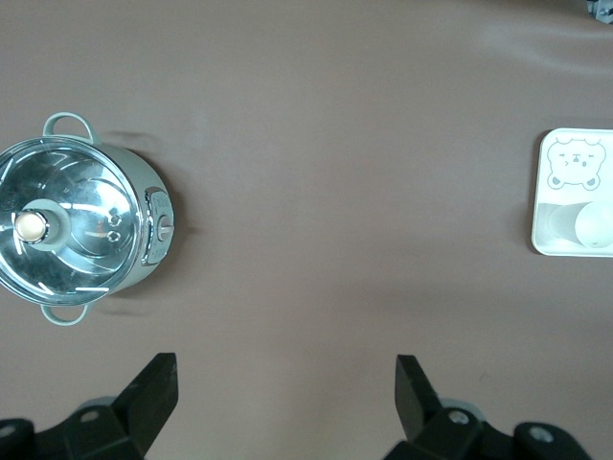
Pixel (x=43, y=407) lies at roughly 0.691 m from the camera.
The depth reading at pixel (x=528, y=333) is 0.679 m.
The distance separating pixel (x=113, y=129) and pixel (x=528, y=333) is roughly 0.828 m.
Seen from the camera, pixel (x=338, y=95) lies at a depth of 0.636 m.
